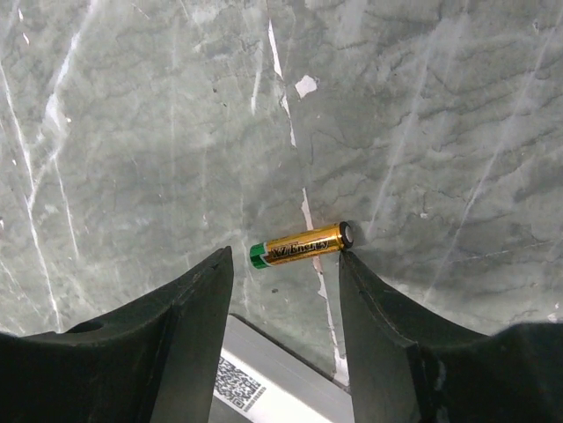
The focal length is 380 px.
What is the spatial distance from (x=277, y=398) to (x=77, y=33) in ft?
0.572

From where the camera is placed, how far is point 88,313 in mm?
238

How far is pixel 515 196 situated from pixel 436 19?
0.195ft

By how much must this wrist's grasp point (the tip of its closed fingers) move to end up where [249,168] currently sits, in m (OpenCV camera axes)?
(-0.014, -0.035, 0.001)

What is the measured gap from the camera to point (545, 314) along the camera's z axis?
13.0 cm

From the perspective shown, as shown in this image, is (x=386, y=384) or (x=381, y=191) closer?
(x=386, y=384)

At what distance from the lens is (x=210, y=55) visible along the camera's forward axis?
0.137m

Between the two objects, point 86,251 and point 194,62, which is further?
point 86,251

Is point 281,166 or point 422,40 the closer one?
point 422,40

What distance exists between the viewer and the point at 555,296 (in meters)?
0.126

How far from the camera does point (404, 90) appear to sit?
0.384 ft

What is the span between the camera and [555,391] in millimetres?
29

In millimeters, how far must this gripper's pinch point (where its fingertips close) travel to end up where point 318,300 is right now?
31

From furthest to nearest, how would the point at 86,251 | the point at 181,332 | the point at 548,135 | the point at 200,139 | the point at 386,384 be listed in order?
the point at 86,251 > the point at 200,139 > the point at 548,135 > the point at 181,332 > the point at 386,384

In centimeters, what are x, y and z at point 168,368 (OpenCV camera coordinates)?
(-2.3, 3.2, 7.9)

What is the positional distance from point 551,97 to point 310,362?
0.146 meters

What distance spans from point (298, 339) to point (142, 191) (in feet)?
0.328

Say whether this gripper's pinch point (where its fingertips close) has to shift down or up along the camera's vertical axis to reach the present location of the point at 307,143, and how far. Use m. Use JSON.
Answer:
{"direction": "up", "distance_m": 0.042}

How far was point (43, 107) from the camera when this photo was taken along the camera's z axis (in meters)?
0.178

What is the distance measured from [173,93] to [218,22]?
3.3 centimetres

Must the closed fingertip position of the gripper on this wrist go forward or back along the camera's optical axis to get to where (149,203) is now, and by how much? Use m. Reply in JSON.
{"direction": "forward", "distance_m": 0.030}

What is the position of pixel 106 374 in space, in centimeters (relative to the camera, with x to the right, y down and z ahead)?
(-2.5, 2.3, 5.5)

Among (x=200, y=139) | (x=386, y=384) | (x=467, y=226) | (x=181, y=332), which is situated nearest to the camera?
(x=386, y=384)

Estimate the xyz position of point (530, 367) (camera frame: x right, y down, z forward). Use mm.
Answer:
(21, 13, 31)

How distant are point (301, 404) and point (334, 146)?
0.370 ft

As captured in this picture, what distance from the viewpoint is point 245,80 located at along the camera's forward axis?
0.445ft

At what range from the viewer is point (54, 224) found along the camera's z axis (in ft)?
0.695
